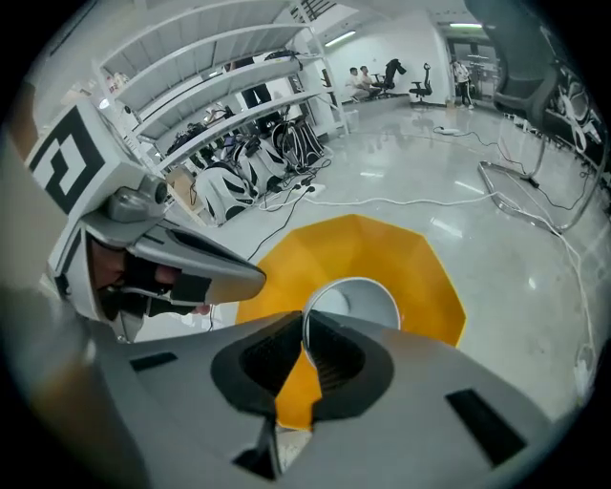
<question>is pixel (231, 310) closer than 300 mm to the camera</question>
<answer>no</answer>
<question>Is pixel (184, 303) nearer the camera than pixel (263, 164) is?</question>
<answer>yes</answer>
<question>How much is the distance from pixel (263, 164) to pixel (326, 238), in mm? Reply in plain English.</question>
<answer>approx 1020 mm</answer>
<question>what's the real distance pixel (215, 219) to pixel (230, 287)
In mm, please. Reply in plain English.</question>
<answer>That's roughly 1097 mm.</answer>
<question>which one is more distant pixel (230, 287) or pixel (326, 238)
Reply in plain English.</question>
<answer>The farther one is pixel (326, 238).</answer>
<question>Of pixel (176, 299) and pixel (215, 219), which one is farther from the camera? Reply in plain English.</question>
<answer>Pixel (215, 219), by depth.</answer>
